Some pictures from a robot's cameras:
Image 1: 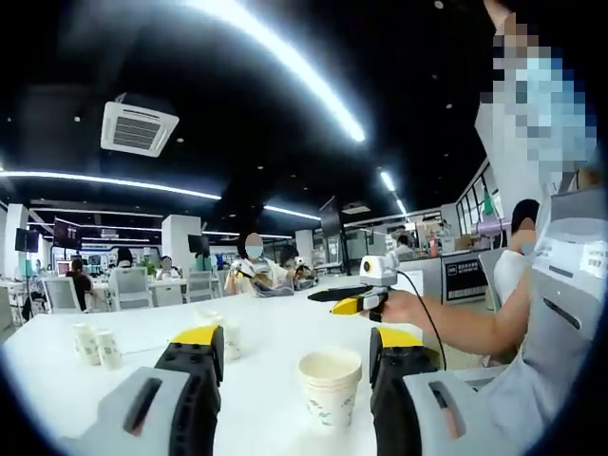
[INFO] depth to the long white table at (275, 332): 0.56 m
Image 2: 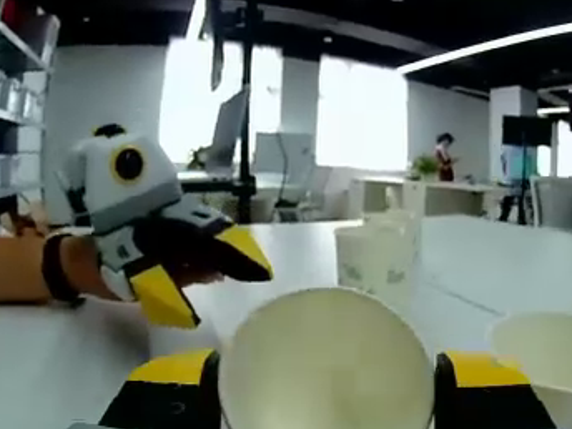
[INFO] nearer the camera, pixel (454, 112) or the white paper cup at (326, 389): The white paper cup at (326, 389)
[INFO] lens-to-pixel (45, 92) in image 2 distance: 2.94 m
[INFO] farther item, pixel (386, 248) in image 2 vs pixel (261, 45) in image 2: Pixel (261, 45) in image 2
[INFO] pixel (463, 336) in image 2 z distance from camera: 0.27 m
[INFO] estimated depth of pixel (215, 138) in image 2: 1.15 m
